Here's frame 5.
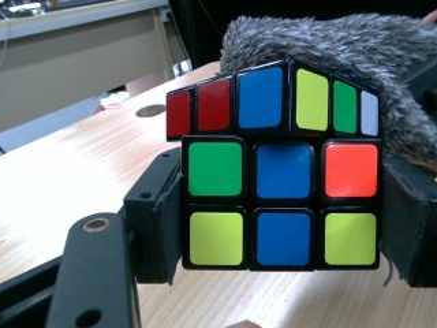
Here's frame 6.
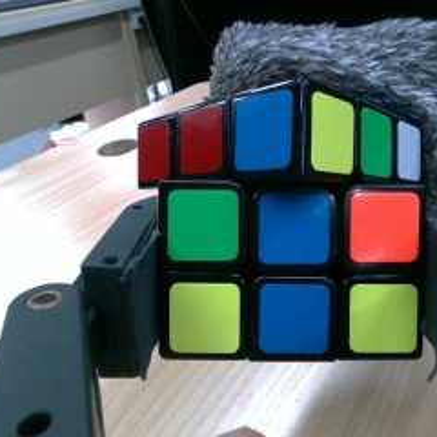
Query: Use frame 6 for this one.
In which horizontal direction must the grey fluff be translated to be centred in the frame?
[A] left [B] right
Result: [A] left
